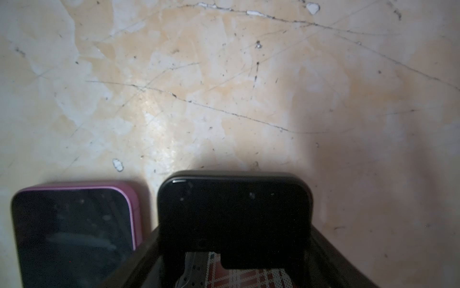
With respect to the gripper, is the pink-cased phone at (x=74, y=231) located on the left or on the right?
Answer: Left, as far as I can tell.
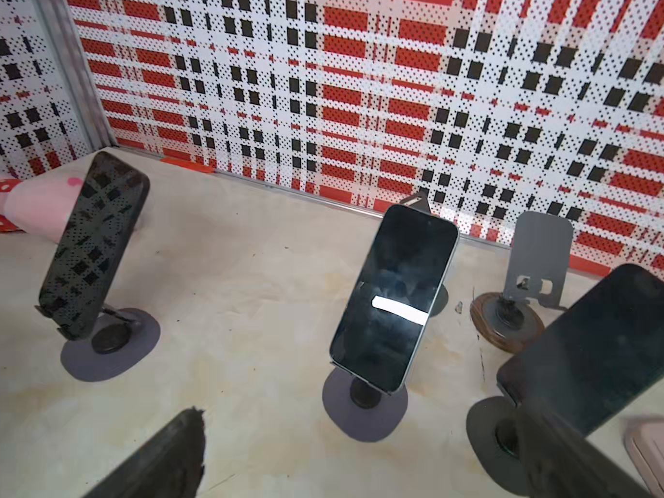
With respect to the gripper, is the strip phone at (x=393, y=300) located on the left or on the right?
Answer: Right, as far as I can tell.
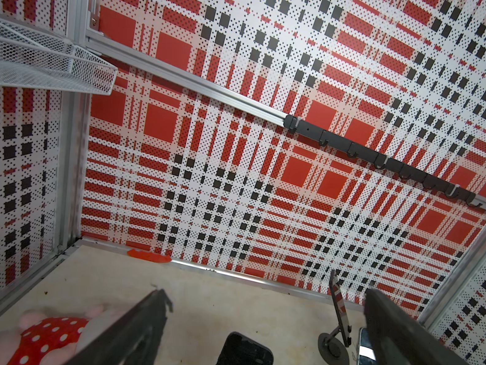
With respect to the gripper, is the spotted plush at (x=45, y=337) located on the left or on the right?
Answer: Left, as far as I can tell.
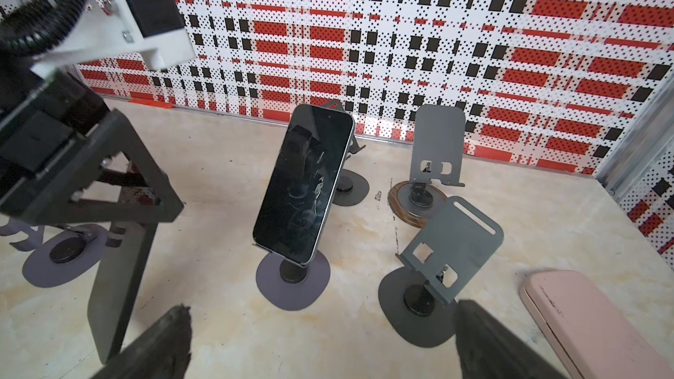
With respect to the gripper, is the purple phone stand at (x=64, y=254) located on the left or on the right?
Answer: Left, as far as I can tell.
